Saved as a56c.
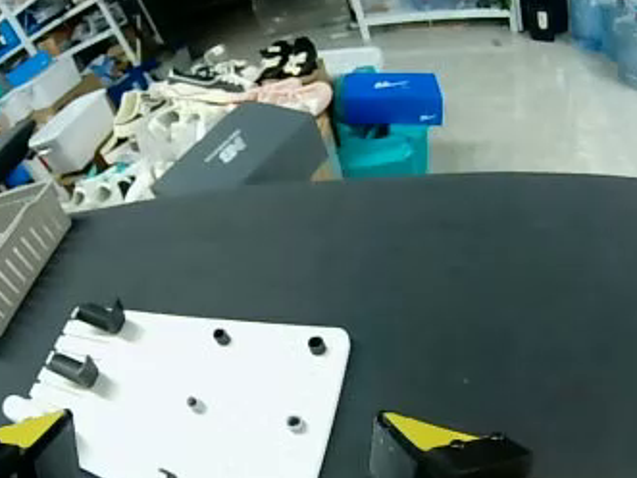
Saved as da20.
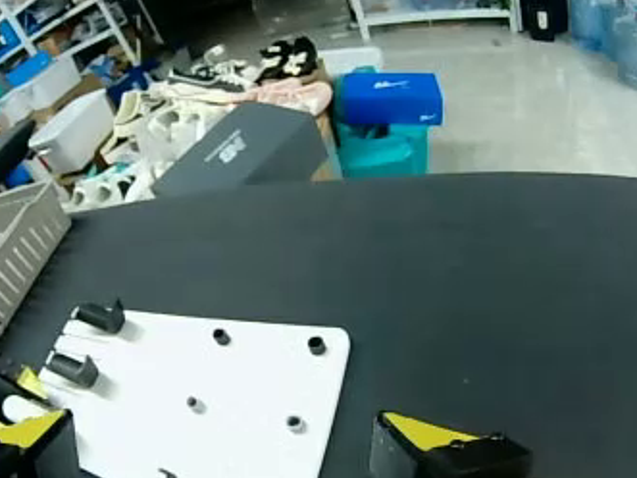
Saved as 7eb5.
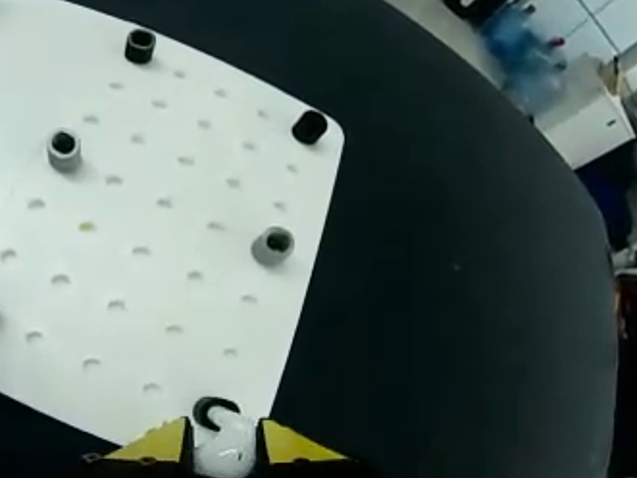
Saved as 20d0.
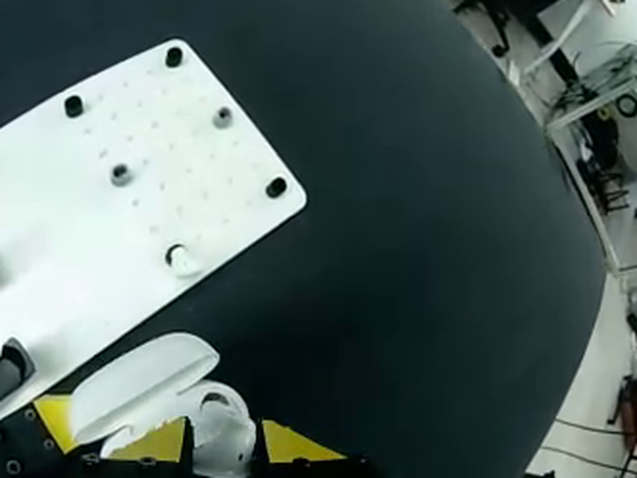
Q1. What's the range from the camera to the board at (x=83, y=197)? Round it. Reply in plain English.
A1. Depth: 21 cm.

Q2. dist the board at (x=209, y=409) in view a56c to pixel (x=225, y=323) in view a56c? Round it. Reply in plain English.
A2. Somewhere around 8 cm.

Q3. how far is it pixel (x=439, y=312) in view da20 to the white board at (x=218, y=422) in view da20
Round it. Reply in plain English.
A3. approx 18 cm

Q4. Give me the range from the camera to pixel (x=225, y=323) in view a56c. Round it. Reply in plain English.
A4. Pixel (x=225, y=323) in view a56c sits about 33 cm away.

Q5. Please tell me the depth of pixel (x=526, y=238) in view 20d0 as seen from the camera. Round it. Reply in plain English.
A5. Maybe 40 cm.

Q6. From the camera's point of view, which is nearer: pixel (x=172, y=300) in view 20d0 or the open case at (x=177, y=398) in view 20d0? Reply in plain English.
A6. The open case at (x=177, y=398) in view 20d0 sits closer.

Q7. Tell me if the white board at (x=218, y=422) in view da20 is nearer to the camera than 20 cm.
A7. No

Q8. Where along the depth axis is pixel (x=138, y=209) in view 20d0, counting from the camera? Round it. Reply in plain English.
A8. 23 cm, roughly.

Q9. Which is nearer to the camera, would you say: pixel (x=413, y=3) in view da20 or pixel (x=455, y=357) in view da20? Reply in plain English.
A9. It looks like pixel (x=455, y=357) in view da20 is nearer.

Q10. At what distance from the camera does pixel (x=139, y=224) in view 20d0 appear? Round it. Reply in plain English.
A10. It's about 22 cm away.

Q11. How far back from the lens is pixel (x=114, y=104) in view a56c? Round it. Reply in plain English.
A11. About 280 cm.

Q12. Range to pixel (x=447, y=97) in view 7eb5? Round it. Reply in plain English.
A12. 28 cm.

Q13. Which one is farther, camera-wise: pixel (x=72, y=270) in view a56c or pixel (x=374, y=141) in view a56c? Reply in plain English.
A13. Pixel (x=374, y=141) in view a56c lies farther out.

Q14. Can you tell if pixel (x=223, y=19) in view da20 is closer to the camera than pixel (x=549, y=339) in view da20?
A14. No

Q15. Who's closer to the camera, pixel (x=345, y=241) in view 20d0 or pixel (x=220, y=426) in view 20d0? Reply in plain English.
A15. Pixel (x=220, y=426) in view 20d0, it seems.

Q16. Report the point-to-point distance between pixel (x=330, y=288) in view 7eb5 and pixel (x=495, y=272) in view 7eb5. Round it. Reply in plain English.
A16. Around 13 cm, point to point.

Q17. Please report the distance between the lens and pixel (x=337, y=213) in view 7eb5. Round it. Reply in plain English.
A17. 18 cm or so.

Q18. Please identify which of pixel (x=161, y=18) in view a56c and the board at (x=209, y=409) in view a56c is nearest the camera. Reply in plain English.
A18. Closer: the board at (x=209, y=409) in view a56c

